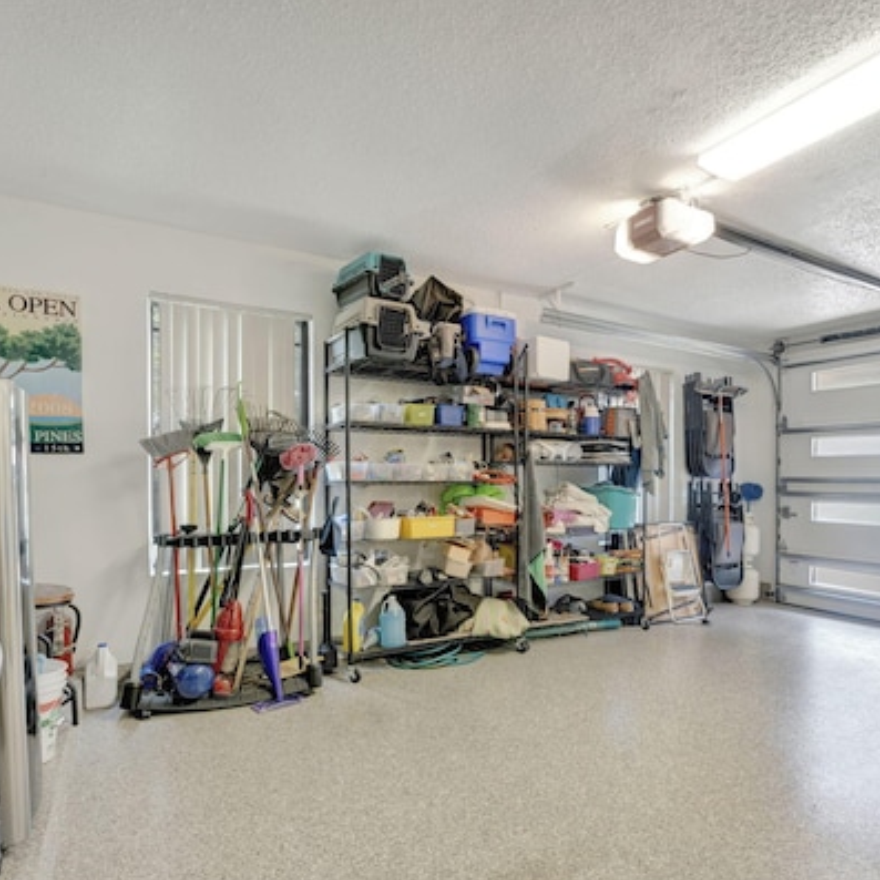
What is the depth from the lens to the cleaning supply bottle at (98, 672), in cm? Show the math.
Opposite edges: (100, 643), (100, 709)
Physical span parallel to the image plane ≈ 33.9 cm
Span in pixels = 709 − 643 = 66 px
Focal length ≈ 600 px
Distance = focal length × physical span / span in pixels = 600 × 33.9 / 66 = 308.2 cm
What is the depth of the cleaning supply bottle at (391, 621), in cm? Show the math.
Opposite edges: (390, 594), (392, 649)
Physical span parallel to the image plane ≈ 34.9 cm
Span in pixels = √((392 − 390)² + (649 − 594)²) = 55 px
Distance = focal length × physical span / span in pixels = 600 × 34.9 / 55 = 380.7 cm
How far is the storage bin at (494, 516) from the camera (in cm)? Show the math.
Opposite edges: (473, 516), (516, 520)
Physical span parallel to the image plane ≈ 30.6 cm
Span in pixels = √((516 − 473)² + (520 − 516)²) = 43 px
Distance = focal length × physical span / span in pixels = 600 × 30.6 / 43 = 427.0 cm
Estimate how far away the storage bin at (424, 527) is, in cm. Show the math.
Opposite edges: (400, 527), (456, 527)
Physical span parallel to the image plane ≈ 37.3 cm
Span in pixels = 456 − 400 = 56 px
Distance = focal length × physical span / span in pixels = 600 × 37.3 / 56 = 399.6 cm
